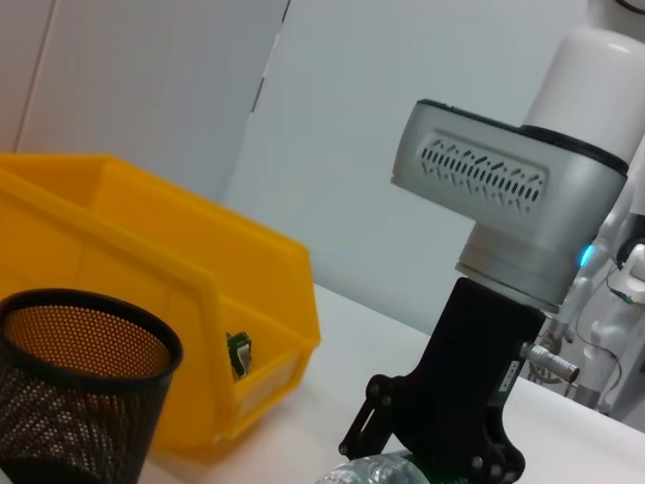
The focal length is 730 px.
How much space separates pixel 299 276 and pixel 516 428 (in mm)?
285

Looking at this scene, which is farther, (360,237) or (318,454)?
(360,237)

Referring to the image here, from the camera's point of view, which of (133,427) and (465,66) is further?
(465,66)

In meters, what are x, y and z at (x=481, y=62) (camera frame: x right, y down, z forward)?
(0.172, -0.194, 0.795)

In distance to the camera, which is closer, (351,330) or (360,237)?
(351,330)

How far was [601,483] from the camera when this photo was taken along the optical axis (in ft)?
2.054

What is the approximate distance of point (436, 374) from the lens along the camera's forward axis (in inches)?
14.84

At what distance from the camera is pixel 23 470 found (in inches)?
11.74

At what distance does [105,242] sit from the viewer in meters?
0.417

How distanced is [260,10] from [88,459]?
0.590 m

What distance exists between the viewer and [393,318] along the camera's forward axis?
33.88 inches

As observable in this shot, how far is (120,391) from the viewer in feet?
0.966

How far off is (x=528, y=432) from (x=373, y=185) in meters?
0.321

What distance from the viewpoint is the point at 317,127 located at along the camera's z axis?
2.807 feet

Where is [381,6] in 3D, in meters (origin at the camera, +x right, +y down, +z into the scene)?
(0.066, -0.263, 0.816)

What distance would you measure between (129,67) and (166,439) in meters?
0.319

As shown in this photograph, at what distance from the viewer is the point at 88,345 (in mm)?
359

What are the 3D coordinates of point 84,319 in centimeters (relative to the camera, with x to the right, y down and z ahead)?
(-11.7, 3.8, 35.6)

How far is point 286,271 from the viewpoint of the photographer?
0.519 metres

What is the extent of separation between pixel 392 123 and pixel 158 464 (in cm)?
51.4

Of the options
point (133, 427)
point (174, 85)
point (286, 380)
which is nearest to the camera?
point (133, 427)

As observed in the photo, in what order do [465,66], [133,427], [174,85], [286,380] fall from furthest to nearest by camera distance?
[465,66] > [174,85] > [286,380] > [133,427]

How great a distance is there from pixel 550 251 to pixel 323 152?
1.770ft
